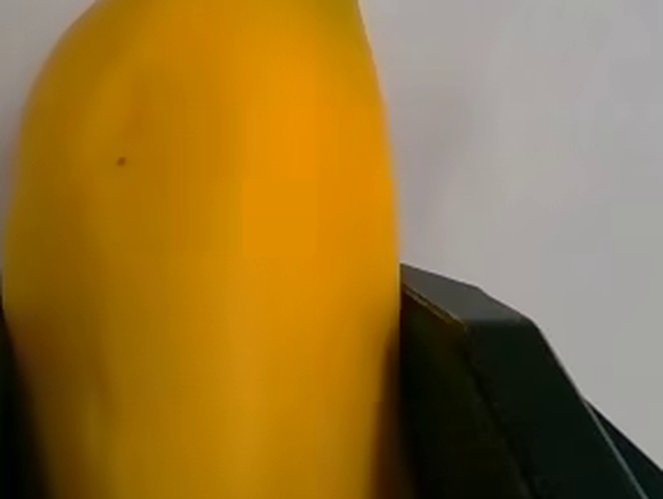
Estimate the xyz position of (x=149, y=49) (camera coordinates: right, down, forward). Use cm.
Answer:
(-1.5, -1.7, 7.4)

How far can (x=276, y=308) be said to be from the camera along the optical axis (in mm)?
70

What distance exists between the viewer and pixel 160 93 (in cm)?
7.3

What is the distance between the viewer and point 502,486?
0.07 metres

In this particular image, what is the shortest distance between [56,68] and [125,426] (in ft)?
0.11

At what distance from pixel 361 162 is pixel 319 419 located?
0.074ft

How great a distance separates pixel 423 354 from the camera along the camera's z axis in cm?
7.8

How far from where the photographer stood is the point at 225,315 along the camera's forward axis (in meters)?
0.07

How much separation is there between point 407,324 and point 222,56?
1.11 inches

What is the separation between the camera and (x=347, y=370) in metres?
0.07

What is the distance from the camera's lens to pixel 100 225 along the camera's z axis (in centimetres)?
7.0

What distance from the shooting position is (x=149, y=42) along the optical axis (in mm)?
75

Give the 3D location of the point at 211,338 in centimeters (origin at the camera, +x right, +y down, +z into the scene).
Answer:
(-0.9, 0.7, 6.8)

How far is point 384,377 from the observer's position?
78 millimetres

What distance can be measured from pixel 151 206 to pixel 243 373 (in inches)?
0.58

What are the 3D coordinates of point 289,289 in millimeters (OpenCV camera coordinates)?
(-3, 3, 71)
